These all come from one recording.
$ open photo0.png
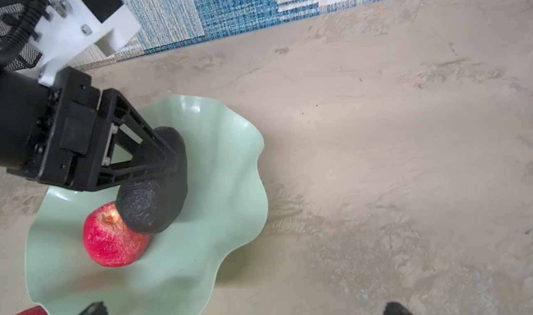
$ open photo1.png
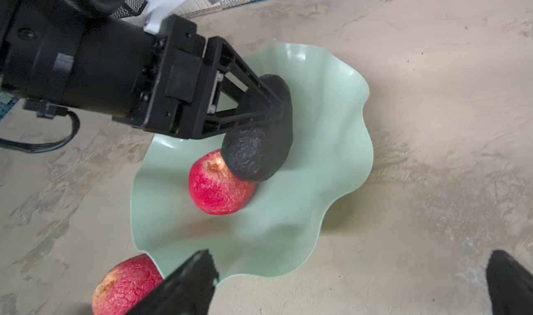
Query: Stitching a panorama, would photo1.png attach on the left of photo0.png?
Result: Yes.
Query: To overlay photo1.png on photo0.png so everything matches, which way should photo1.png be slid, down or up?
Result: Down.
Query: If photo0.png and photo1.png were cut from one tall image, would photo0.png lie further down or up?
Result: Up.
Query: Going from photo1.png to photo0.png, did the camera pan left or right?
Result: Right.
